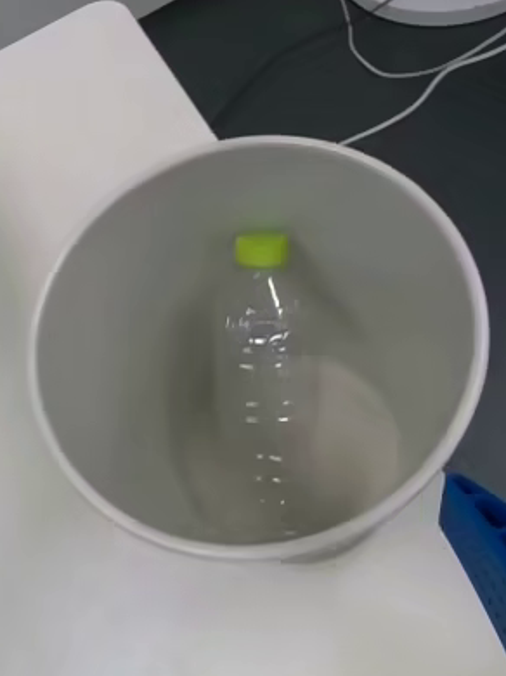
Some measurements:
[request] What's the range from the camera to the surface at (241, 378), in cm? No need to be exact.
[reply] 40
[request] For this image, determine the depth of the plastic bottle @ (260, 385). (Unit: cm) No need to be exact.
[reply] 40
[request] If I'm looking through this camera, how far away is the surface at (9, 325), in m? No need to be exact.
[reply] 0.60
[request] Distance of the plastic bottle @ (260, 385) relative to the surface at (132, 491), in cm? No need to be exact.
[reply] 10
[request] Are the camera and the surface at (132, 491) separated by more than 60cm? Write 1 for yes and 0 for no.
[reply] 0
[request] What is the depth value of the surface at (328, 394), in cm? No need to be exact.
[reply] 53
